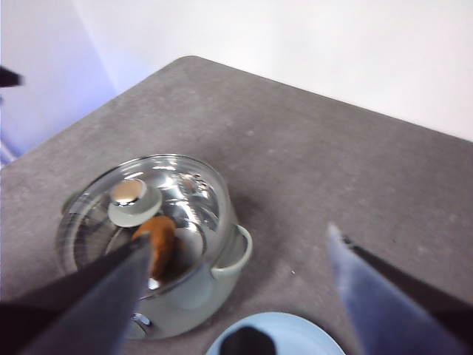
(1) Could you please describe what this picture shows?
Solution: A pot with a see-through lid and an orange-brown item inside sits on a dark grey surface near a light blue round dish holding something black, with blurry gripper fingers at the lower edges.
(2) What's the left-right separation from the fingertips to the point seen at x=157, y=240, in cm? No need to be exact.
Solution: left: 12
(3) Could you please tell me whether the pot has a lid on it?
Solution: Yes, the pot has a lid on it.
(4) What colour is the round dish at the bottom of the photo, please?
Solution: The round dish is light blue.
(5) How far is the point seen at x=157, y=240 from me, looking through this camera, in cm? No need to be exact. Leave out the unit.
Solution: 48
